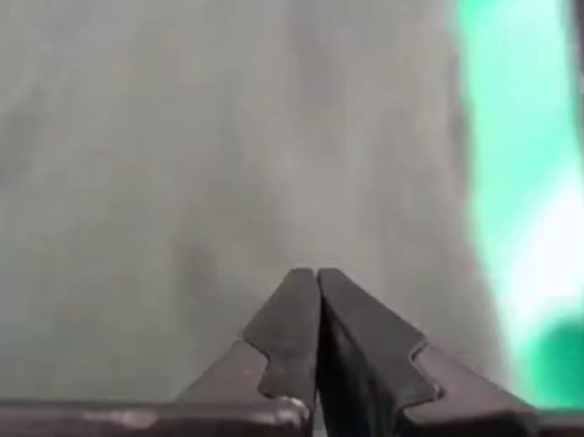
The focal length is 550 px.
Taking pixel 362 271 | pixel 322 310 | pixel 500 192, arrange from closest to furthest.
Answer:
pixel 322 310, pixel 362 271, pixel 500 192

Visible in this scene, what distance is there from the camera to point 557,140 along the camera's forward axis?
0.332 metres

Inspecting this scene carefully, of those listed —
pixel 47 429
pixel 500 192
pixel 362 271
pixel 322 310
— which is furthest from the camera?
pixel 500 192

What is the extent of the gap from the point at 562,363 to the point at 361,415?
0.722 feet

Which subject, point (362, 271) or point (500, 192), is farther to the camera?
point (500, 192)

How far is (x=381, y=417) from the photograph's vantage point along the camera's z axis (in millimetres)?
64

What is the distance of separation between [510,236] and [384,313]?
0.697 ft

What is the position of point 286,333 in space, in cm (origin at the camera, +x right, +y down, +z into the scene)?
(-0.1, 1.6, 7.5)

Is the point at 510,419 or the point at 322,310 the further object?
the point at 322,310

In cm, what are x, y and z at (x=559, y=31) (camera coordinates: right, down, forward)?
(18.8, -13.3, 39.4)

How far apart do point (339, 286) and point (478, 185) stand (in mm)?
205

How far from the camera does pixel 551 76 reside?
0.360 metres

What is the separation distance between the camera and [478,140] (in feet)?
0.968

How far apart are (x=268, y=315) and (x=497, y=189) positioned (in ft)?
0.762

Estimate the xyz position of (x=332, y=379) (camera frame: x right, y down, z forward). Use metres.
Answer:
(0.006, 0.025, 0.086)

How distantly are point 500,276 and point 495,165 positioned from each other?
0.065m

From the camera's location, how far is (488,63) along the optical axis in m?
0.332

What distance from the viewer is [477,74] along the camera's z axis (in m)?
0.321

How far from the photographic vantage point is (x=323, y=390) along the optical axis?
9.0 centimetres

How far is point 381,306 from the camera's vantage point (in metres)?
0.087

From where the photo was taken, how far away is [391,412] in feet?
0.198

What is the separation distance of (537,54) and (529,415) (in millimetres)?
378

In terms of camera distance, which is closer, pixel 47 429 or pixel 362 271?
pixel 47 429
